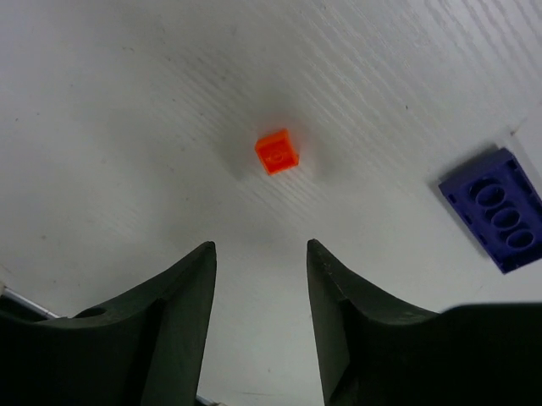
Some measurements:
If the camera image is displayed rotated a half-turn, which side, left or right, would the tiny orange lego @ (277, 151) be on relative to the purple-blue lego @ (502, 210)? right
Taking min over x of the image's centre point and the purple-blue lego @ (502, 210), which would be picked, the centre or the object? the centre
